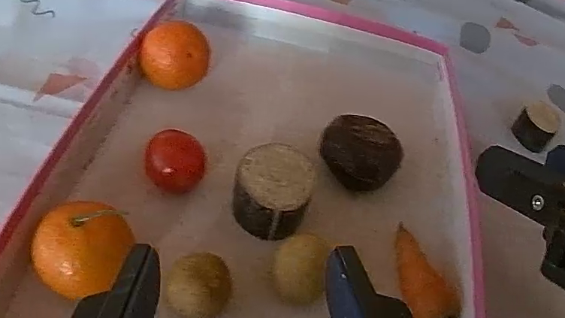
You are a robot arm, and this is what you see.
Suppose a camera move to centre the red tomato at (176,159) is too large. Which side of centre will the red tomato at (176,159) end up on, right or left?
right
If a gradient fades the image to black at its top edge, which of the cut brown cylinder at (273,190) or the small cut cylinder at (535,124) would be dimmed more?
the small cut cylinder
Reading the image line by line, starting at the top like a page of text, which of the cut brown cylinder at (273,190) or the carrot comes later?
the carrot
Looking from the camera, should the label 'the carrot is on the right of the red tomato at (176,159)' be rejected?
no
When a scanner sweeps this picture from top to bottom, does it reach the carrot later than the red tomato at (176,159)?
yes
